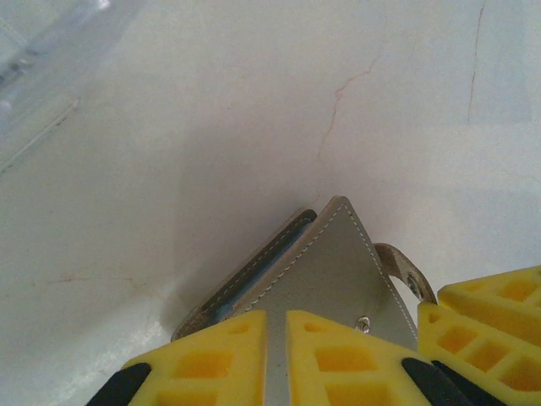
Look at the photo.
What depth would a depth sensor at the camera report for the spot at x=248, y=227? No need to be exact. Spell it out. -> Thirteen centimetres
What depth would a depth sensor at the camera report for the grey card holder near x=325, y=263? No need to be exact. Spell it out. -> Twelve centimetres
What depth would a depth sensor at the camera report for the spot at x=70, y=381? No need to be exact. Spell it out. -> Ten centimetres
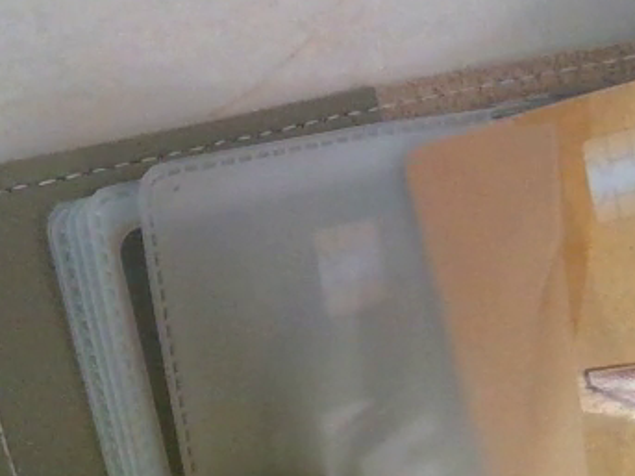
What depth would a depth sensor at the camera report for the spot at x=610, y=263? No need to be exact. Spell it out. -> Ten centimetres
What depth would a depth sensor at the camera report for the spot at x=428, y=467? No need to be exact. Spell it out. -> Ten centimetres
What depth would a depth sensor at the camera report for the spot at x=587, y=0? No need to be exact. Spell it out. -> Eleven centimetres
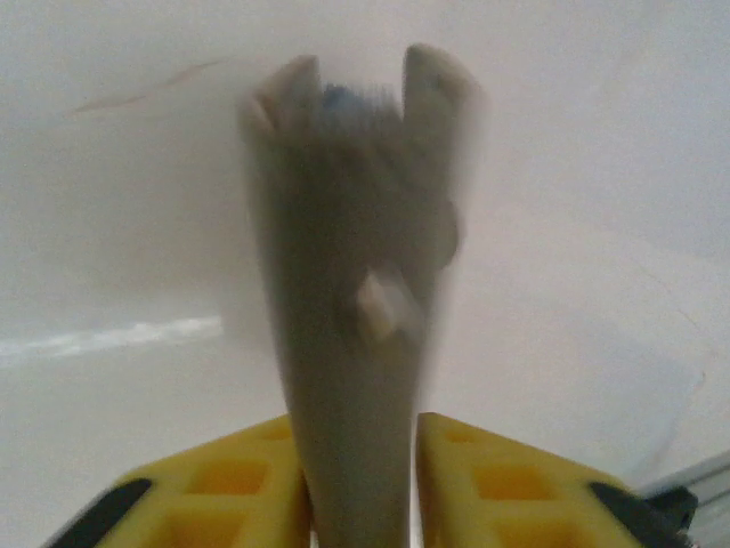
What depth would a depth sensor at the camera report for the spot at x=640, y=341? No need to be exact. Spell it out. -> Twenty-two centimetres
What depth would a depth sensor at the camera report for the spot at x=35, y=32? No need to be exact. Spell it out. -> Nine centimetres
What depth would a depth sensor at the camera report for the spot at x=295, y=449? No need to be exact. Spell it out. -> Seven centimetres
